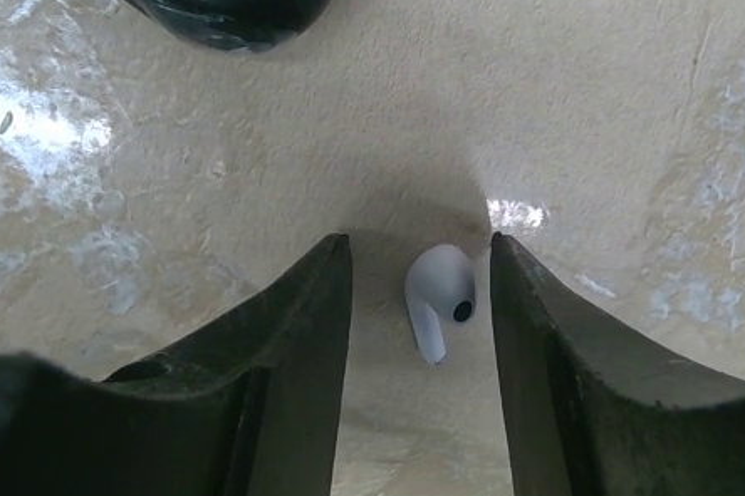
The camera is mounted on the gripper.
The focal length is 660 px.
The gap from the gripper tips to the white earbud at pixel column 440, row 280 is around 9 millimetres.
